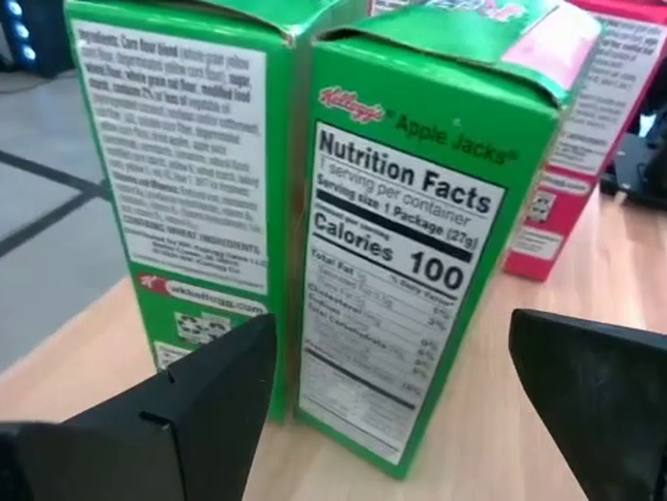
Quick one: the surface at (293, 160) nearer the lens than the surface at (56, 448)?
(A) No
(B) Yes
A
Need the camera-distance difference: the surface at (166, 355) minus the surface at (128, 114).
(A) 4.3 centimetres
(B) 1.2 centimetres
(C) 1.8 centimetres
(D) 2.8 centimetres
A
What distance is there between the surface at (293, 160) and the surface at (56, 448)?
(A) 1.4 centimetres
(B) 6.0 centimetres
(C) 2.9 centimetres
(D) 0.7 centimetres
B
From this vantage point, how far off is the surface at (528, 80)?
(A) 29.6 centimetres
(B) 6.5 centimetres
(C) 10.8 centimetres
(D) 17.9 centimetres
B
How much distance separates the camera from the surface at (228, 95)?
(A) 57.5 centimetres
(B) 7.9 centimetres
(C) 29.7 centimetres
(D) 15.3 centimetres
B
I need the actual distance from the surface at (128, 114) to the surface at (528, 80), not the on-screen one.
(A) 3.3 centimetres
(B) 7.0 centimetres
B
